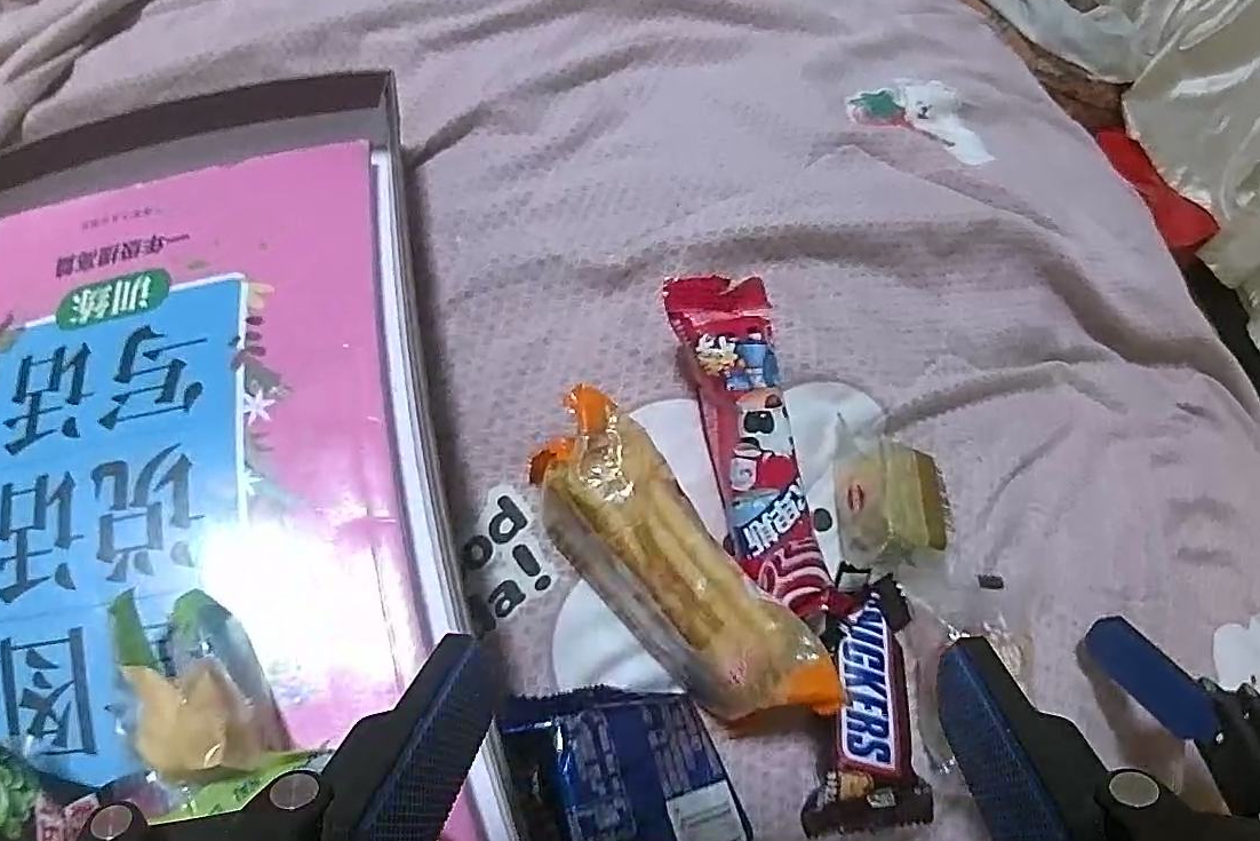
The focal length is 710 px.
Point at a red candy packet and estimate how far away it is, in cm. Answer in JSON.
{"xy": [720, 318], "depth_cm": 20.7}
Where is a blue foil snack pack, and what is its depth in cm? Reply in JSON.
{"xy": [637, 825], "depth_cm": 15.0}
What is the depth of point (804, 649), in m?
0.177
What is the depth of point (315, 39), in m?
0.243
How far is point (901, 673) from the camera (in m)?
0.203
